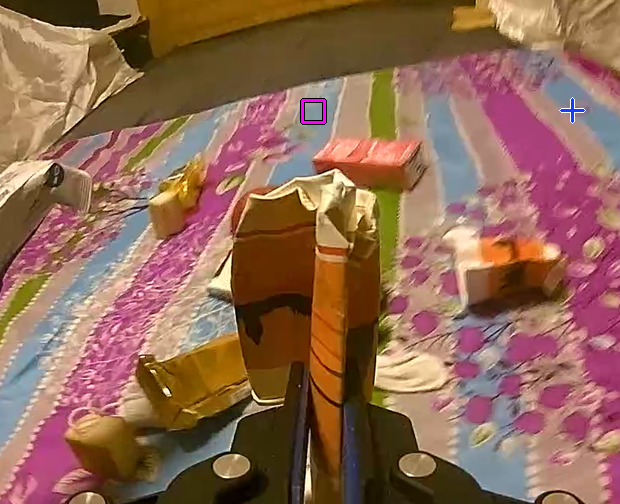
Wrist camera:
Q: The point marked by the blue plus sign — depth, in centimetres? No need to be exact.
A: 59cm
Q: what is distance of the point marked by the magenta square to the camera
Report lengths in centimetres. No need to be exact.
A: 83cm
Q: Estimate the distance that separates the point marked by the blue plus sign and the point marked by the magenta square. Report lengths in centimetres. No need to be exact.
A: 45cm
